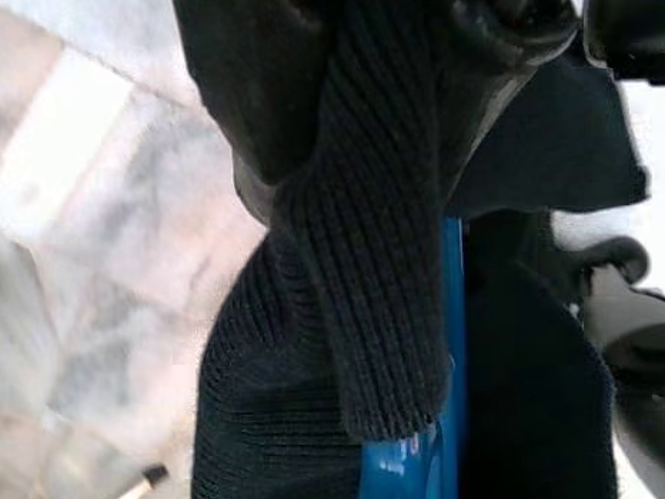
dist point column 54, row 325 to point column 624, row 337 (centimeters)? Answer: 77.2 centimeters
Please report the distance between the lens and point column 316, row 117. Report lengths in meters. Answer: 0.060 meters
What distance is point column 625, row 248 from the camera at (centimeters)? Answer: 69.8 centimeters
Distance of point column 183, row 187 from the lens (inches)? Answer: 30.7 inches
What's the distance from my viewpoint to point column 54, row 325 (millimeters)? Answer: 850 millimeters
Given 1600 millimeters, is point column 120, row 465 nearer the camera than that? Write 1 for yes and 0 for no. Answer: 1
